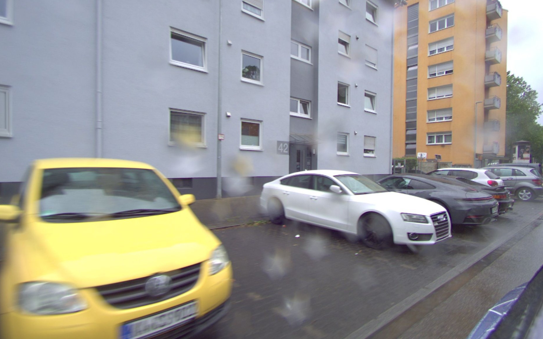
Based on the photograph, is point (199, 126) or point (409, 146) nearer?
point (199, 126)

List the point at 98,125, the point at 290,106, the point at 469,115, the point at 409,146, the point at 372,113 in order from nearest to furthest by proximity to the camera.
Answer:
the point at 98,125 → the point at 290,106 → the point at 372,113 → the point at 469,115 → the point at 409,146

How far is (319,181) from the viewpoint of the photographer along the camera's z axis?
23.3 ft

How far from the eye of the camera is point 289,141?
13.8 meters

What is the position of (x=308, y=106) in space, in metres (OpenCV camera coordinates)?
(1.96, -3.21, 15.33)

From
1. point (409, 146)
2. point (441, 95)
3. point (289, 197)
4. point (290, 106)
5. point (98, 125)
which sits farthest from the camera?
point (409, 146)

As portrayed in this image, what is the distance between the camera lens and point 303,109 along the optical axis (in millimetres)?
16020

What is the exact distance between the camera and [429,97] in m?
37.5

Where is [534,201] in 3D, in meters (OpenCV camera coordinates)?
(11.55, 1.36, 13.00)

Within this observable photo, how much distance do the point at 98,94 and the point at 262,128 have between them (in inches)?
251

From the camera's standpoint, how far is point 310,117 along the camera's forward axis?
1512 cm

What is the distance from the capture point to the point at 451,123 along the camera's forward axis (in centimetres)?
3551

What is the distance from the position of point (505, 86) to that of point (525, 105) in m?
11.7

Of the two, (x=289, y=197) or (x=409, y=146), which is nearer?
(x=289, y=197)

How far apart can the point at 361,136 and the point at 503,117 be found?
35.4 meters

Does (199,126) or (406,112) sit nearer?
(199,126)

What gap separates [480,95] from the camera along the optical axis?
34194 mm

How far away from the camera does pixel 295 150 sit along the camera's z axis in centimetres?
1461

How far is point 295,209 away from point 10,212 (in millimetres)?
5405

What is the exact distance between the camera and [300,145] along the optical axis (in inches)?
582

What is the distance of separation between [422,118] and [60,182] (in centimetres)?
4160

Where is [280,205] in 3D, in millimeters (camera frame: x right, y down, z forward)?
(217, 897, 7441)

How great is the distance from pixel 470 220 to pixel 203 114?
8800 millimetres
